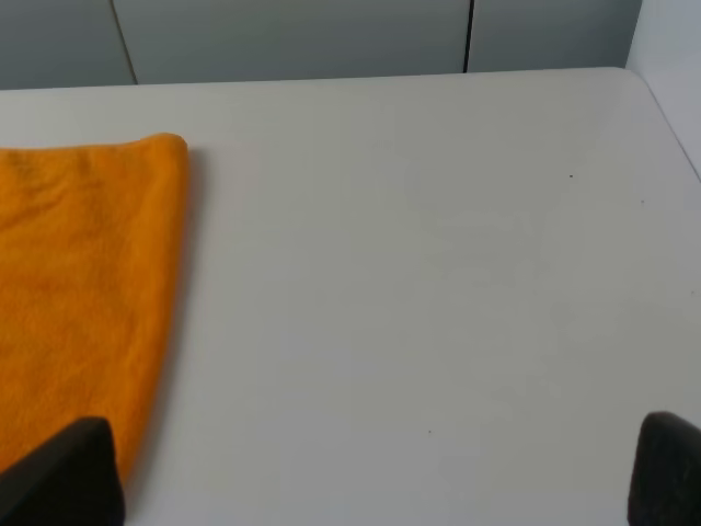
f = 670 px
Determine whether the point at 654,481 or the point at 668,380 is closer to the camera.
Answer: the point at 654,481
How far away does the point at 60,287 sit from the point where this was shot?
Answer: 0.472 m
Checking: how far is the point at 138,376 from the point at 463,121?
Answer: 0.359 m
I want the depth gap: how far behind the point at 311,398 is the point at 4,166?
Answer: 0.139 m
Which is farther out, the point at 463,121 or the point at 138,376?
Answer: the point at 463,121
